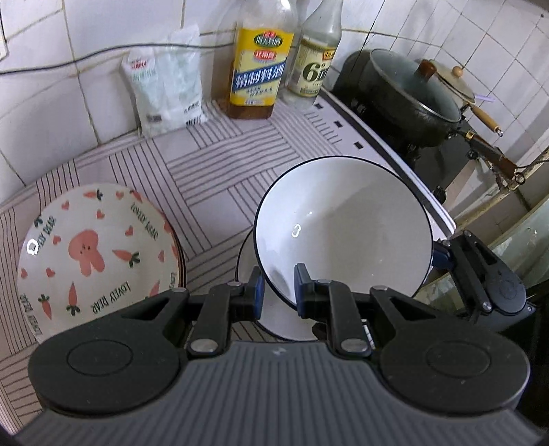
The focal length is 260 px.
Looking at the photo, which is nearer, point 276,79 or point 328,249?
point 328,249

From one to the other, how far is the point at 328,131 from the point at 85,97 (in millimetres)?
397

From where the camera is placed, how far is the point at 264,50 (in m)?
0.297

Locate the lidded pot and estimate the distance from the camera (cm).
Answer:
[408,96], 40.2 cm

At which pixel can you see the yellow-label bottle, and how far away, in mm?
[259, 69], 322 mm

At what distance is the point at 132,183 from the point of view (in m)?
0.300

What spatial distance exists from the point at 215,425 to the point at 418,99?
21.38 inches

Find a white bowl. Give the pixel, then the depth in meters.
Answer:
[343, 226], 0.185 meters

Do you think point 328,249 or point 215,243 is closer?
point 328,249

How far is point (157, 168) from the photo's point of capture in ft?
1.053

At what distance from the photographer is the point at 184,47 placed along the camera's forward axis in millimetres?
268

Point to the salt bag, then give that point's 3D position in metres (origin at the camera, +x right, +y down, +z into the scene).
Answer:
(164, 92), at (-0.143, -0.153, 0.284)

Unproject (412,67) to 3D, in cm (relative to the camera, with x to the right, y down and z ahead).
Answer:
(30.7, -32.3, 45.3)

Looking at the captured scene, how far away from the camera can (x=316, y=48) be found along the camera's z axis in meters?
0.343

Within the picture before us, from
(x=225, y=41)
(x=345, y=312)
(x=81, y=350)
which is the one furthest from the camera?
(x=225, y=41)

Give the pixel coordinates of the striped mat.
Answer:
(219, 161)

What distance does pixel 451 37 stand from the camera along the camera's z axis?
2.334 feet

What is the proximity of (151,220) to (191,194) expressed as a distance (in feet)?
0.263

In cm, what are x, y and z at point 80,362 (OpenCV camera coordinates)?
(-5.0, 3.8, 4.2)

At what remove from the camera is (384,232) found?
178 millimetres

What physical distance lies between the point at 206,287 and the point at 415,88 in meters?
0.506

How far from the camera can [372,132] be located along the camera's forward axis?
0.471 meters
